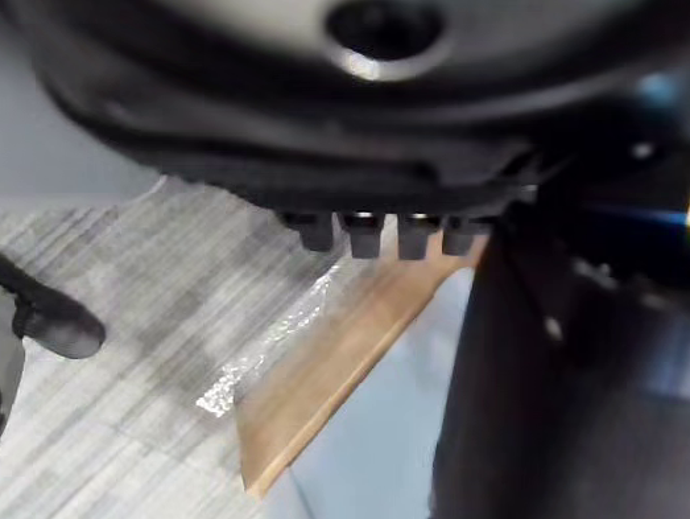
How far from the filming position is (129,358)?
680 mm

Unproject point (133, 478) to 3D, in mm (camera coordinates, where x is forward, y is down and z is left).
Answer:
(745, 399, 381)

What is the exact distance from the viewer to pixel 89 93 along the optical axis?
2.10 inches

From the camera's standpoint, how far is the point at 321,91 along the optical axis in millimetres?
47

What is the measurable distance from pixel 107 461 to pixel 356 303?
51.3cm

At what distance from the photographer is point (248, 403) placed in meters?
0.728

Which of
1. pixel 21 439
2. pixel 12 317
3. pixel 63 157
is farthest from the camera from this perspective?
pixel 21 439

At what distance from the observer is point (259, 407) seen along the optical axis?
2.260 feet

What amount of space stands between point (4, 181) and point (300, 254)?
621 millimetres

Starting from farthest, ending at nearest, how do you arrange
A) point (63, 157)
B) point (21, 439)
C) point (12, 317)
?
point (21, 439)
point (12, 317)
point (63, 157)

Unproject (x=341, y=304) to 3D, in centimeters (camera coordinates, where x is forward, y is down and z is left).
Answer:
(69.8, 8.1, 0.6)

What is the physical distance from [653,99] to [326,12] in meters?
0.037

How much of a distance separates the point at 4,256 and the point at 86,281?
9.7 centimetres

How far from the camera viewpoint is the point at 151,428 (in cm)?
72.9

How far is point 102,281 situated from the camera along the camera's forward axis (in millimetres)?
636

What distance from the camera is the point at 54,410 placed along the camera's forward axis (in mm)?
666

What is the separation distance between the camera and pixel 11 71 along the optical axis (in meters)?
0.091

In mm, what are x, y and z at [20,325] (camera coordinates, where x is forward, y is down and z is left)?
(538, 84, 404)

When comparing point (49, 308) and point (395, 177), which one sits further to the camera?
point (49, 308)

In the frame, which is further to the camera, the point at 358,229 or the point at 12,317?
the point at 12,317

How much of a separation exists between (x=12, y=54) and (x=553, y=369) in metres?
0.116

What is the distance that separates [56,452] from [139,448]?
0.389 ft

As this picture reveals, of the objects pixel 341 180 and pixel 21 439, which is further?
pixel 21 439
